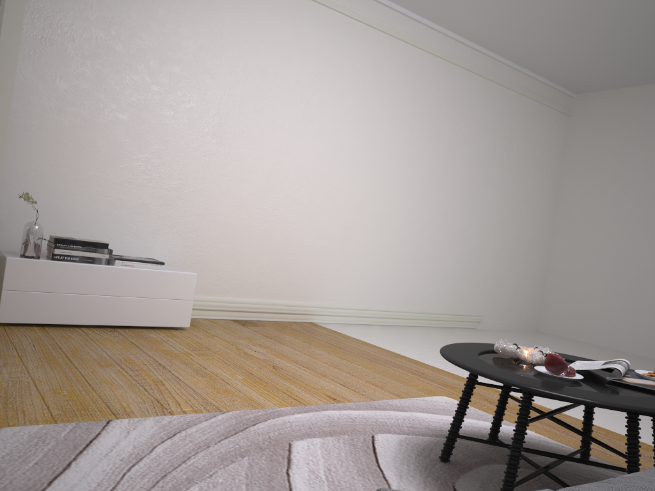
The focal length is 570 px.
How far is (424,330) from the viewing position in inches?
239

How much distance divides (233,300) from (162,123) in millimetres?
1568

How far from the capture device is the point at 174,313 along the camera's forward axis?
4.05 metres

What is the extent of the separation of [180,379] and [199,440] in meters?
0.85

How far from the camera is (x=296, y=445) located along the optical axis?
214 centimetres

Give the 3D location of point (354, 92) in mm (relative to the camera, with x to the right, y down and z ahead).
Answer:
(43, -1481, 5454)

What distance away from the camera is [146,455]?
1.86 meters

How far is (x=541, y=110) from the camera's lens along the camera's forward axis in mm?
7229

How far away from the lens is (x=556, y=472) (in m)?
2.26

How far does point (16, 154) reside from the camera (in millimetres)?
3825

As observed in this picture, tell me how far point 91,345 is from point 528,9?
468cm

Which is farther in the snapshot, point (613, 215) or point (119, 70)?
point (613, 215)

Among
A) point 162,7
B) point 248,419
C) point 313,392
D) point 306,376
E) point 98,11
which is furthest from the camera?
point 162,7

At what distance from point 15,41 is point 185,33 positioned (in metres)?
1.23

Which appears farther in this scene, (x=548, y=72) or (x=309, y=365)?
(x=548, y=72)

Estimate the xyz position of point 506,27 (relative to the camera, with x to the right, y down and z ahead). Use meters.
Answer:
(1.59, -2.23, 5.78)

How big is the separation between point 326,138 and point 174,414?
3.47 metres

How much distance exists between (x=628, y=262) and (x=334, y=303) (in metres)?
3.72

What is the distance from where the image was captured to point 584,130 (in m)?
7.43

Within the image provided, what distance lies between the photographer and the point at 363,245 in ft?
18.7

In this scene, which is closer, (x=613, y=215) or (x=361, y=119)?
(x=361, y=119)

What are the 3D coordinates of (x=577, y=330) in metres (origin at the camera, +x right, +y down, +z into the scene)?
(2.89, 1.08, 7.19)

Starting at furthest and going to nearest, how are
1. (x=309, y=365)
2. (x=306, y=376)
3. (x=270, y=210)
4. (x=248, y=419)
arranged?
(x=270, y=210)
(x=309, y=365)
(x=306, y=376)
(x=248, y=419)
